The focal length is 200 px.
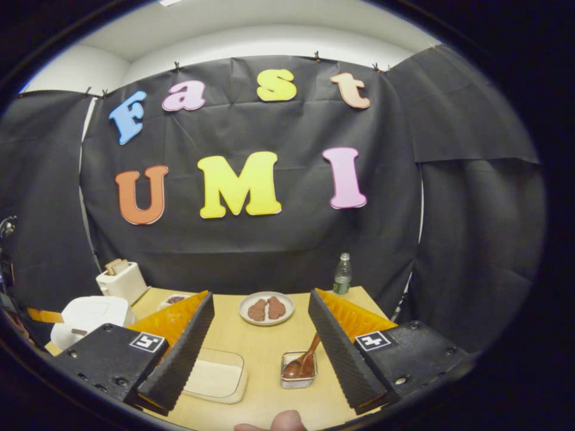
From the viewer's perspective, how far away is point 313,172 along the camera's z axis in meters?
0.828

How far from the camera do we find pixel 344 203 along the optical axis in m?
0.836

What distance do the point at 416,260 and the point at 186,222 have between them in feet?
3.986

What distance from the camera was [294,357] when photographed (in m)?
0.378

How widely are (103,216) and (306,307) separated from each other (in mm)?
1089

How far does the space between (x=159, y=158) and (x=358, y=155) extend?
3.099ft

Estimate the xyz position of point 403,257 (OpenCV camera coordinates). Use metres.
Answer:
(0.643, 0.245, 0.881)

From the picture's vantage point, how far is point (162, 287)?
2.464 ft

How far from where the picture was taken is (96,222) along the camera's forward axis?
62.9 centimetres

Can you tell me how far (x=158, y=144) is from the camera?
70.6 cm

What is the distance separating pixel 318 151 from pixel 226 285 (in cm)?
81.9

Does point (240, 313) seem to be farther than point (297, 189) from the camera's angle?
No

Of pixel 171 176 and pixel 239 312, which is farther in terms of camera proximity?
pixel 171 176

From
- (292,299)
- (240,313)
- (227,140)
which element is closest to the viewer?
(240,313)

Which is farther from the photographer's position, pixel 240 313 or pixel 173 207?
pixel 173 207

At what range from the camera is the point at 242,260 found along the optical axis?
2.631ft

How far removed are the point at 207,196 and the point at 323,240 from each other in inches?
22.04

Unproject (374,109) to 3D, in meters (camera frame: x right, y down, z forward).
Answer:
(0.506, -0.649, 0.821)

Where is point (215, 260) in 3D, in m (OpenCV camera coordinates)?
(-0.316, 0.226, 0.787)

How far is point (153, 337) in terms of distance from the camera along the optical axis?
0.053 metres

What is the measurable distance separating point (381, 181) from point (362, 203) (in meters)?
0.171

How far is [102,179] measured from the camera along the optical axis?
0.630 m

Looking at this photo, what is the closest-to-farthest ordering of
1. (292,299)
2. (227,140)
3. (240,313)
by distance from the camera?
1. (240,313)
2. (292,299)
3. (227,140)
